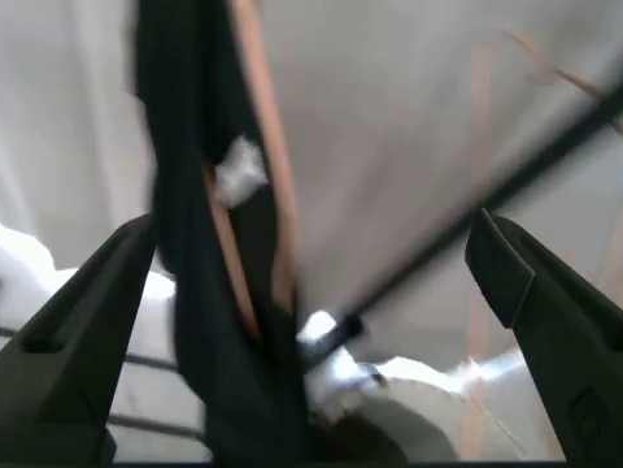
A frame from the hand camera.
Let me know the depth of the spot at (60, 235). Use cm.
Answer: 89.1
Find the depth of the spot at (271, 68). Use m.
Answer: 0.554
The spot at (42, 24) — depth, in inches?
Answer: 19.5
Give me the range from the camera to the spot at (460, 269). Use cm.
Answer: 83.8
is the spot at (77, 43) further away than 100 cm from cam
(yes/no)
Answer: no
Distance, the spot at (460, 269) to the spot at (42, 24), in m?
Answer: 0.789
